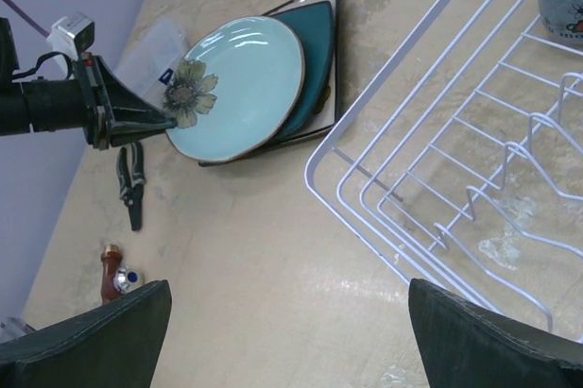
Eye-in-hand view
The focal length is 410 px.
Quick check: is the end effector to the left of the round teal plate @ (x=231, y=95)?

Nope.

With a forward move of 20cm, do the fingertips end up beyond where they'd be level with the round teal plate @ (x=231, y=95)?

Nope.

